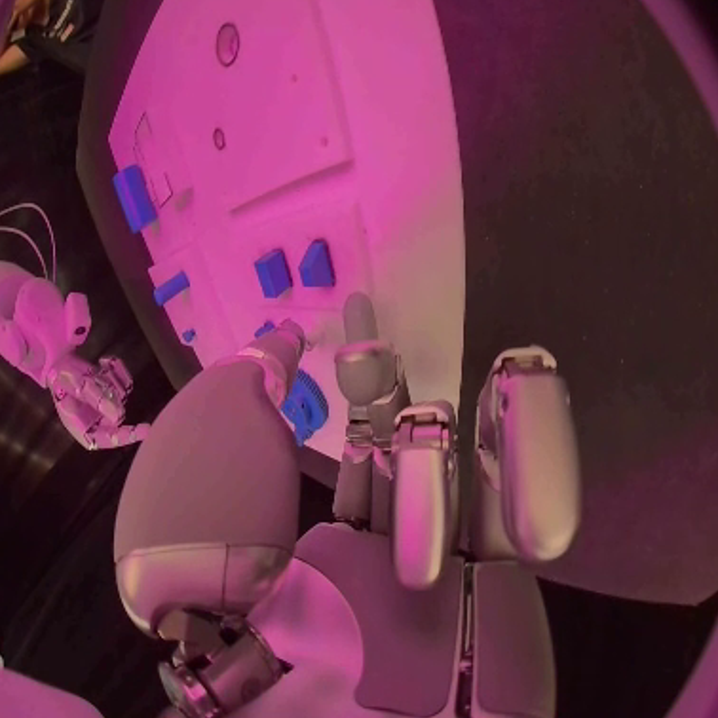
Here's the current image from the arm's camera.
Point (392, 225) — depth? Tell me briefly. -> Looking through the camera, point (392, 225) is about 13.1 centimeters away.
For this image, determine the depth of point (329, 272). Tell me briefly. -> The estimated depth of point (329, 272) from the camera is 15.0 centimeters.
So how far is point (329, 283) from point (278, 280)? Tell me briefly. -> A string stretched from point (329, 283) to point (278, 280) would measure 3.6 centimeters.
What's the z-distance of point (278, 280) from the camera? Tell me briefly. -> In this image, the depth of point (278, 280) is roughly 16.1 centimeters.
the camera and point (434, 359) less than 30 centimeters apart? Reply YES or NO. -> YES
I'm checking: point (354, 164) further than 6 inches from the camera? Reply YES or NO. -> NO
